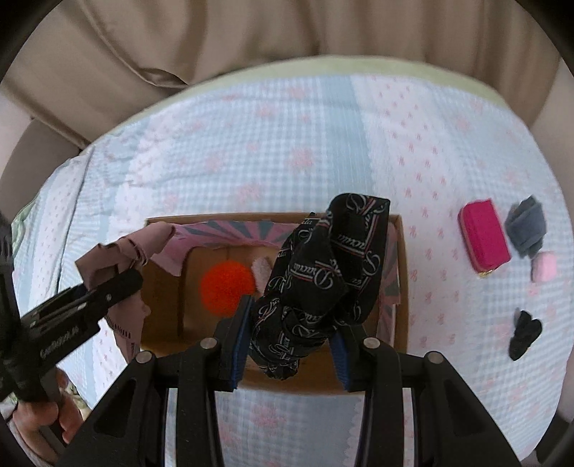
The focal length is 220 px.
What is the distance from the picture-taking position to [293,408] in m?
0.23

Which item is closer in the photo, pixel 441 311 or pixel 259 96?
pixel 441 311

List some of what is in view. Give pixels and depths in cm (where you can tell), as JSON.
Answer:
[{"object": "black scarf", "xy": [323, 284], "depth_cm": 7.8}, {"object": "beige curtain", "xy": [251, 40]}, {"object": "blue-and-white checked bedspread", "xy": [287, 144], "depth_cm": 34.3}, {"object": "folded grey cloth", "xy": [526, 226]}, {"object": "orange pom-pom", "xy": [226, 286], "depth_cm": 27.8}, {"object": "magenta pouch", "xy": [484, 239]}]

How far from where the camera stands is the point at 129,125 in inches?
21.18

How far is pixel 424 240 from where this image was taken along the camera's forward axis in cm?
25.6

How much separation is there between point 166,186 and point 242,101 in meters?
0.25

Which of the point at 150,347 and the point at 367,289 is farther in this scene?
the point at 150,347

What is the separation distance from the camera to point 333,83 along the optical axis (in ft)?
1.21

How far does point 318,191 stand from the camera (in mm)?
307

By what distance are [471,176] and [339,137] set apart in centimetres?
23.9

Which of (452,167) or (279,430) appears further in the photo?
(452,167)

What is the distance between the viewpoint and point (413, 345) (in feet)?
0.74

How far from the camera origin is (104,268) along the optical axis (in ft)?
0.44

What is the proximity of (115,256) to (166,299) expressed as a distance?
0.15 m

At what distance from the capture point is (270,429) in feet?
0.75

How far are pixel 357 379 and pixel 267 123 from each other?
1.363 feet

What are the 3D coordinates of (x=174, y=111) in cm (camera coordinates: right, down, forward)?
(-31.1, -36.8, 46.9)

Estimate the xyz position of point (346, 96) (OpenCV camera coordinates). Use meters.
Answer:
(0.116, -0.292, 0.350)
